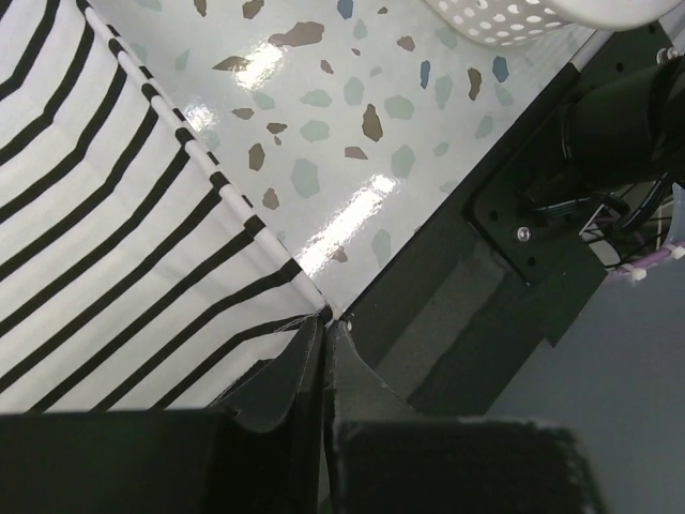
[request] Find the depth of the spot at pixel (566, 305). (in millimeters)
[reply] 280 millimeters.
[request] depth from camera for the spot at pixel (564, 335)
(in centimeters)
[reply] Looks like 28.2 centimeters.
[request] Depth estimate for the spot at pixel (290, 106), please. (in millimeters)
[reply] 221 millimeters.
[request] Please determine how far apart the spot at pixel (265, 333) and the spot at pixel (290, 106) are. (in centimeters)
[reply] Roughly 11.9 centimeters in a straight line.
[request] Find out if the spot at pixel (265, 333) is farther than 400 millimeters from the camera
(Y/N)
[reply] N
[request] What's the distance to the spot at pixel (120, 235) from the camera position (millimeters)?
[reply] I'd say 191 millimeters.
